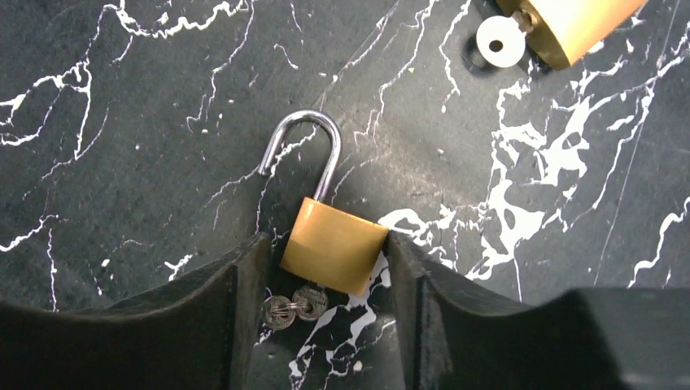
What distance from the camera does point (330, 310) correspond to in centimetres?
15.6

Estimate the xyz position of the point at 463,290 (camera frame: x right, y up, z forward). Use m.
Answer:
(0.028, -0.022, 0.084)

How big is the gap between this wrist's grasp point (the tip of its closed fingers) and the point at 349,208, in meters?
0.02

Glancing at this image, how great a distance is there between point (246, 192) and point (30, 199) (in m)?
0.09

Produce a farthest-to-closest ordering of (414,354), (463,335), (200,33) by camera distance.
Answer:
1. (200,33)
2. (414,354)
3. (463,335)

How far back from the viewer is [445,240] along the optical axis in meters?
0.15

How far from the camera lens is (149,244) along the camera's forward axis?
15.2cm

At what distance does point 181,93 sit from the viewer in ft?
0.48

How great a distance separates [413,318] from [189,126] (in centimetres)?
11.7

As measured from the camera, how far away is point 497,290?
15.7cm

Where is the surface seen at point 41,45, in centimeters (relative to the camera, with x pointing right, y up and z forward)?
(-12.5, 6.3, 14.4)

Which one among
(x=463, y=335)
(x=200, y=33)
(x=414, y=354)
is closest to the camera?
(x=463, y=335)

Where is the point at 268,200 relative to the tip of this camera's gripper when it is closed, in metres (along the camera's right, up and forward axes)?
(-0.025, 0.017, 0.002)

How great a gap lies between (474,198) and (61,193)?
17.8cm

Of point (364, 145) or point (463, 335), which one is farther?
point (364, 145)

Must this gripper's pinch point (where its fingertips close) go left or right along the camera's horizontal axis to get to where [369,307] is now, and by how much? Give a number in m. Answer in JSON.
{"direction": "right", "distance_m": 0.018}

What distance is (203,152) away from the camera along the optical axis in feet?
0.49

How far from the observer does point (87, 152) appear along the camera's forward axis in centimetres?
14.8

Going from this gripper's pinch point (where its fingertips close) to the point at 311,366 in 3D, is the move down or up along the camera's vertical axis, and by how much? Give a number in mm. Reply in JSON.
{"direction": "down", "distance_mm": 58}

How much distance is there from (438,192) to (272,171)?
0.07 m

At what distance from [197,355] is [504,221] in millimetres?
131

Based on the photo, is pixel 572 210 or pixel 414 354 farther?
pixel 572 210

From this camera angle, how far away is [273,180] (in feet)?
0.49

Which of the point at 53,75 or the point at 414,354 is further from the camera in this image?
the point at 53,75

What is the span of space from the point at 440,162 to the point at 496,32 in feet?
0.18

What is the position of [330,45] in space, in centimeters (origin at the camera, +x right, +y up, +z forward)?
(-0.6, 6.4, 14.6)

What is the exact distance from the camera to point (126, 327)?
0.05 meters
